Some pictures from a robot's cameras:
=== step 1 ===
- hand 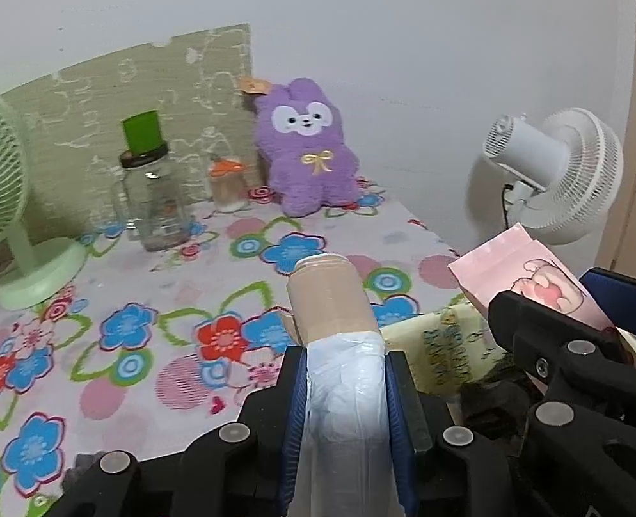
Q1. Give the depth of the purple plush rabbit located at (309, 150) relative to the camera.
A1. Around 553 millimeters

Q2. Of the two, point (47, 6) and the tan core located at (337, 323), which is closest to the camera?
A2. The tan core located at (337, 323)

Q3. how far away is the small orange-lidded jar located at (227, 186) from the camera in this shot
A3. Around 587 millimeters

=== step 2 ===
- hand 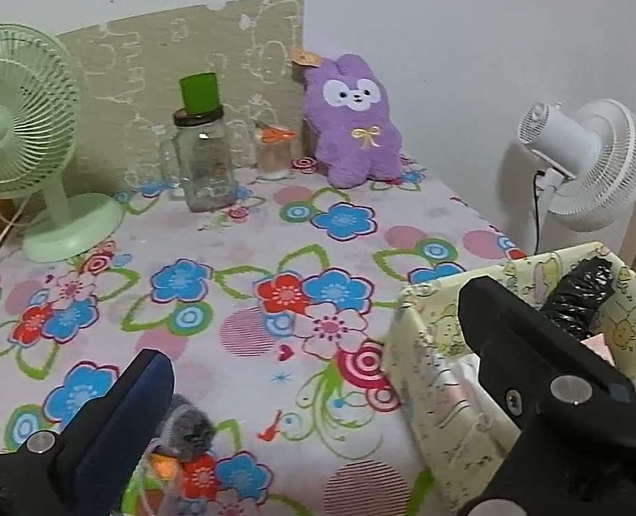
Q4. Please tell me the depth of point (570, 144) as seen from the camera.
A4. Around 675 millimeters

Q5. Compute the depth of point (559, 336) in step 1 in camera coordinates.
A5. Around 91 millimeters

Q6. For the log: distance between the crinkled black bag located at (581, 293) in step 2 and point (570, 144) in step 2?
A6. Around 534 millimeters

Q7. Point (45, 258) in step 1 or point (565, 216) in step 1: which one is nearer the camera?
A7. Point (45, 258) in step 1

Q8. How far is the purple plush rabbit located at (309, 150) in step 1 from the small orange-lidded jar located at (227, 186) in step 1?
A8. Around 138 millimeters

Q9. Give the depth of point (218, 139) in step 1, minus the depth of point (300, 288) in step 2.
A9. 183 millimeters

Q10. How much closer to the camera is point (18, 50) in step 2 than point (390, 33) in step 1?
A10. 285 millimeters

